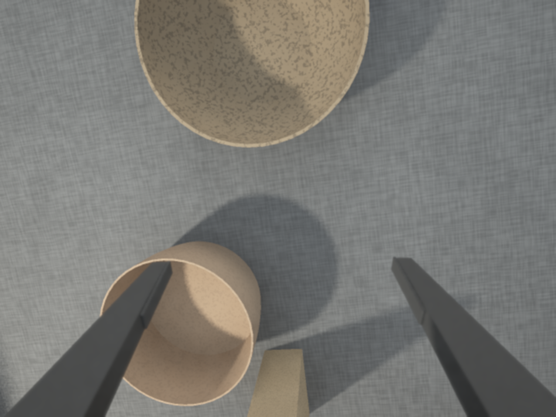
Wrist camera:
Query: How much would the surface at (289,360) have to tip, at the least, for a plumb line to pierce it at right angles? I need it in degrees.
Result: 90 deg
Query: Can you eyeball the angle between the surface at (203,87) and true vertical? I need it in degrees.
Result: 45 deg
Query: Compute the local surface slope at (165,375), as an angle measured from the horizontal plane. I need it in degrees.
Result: 87 deg
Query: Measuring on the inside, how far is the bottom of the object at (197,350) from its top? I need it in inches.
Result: 3.0 inches
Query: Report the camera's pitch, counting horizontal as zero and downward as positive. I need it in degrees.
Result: 78 deg
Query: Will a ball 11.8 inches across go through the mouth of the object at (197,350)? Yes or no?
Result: no
